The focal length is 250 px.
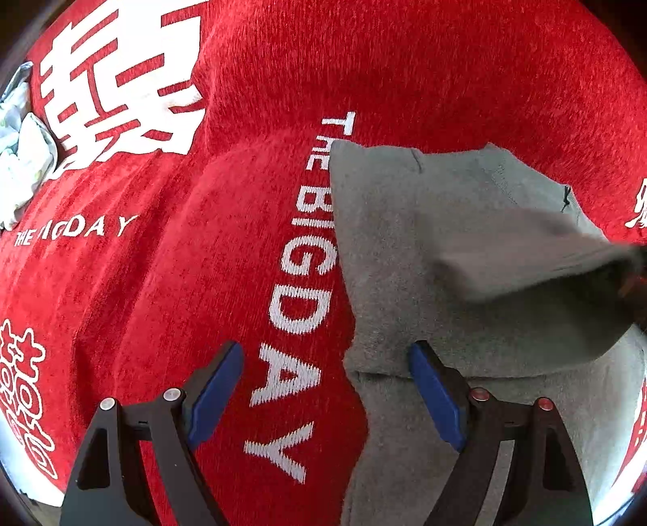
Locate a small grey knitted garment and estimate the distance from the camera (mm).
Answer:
(404, 251), 145 mm

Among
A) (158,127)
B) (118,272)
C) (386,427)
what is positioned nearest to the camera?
(386,427)

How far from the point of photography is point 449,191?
6.28 inches

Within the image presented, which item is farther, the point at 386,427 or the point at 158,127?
the point at 158,127

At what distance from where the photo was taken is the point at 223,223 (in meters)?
0.19

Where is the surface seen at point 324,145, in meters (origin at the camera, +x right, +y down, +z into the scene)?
(0.003, -0.122, 0.224)

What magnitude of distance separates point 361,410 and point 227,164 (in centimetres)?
25.4

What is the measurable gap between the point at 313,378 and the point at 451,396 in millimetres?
81

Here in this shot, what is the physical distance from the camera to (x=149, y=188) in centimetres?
21.0

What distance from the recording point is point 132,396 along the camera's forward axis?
0.414ft

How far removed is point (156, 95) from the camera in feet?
0.74

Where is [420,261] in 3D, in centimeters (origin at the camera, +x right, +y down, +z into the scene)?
(5.9, -0.5, 14.0)

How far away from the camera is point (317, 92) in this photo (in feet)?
0.68

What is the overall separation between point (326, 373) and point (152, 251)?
0.18 meters

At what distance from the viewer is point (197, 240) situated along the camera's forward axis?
0.19m

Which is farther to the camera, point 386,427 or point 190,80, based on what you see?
point 190,80

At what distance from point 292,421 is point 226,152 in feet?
0.90

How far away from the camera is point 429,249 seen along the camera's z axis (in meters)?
0.14
